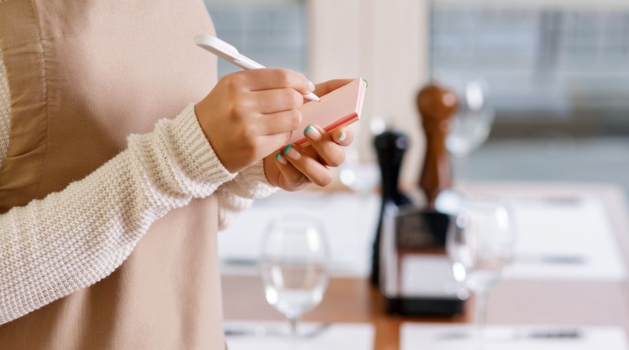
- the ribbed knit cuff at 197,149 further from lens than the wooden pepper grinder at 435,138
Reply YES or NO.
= NO
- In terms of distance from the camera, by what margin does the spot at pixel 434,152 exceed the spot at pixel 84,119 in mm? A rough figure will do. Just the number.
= 714
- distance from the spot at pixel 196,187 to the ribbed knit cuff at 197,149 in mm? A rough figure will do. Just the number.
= 40
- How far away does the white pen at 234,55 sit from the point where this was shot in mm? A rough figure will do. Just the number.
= 1031
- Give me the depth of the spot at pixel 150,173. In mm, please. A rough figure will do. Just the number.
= 1069
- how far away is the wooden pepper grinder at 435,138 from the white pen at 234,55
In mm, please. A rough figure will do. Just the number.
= 830
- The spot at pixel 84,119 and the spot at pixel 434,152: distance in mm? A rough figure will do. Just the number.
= 821
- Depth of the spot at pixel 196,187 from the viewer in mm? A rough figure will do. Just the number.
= 1077
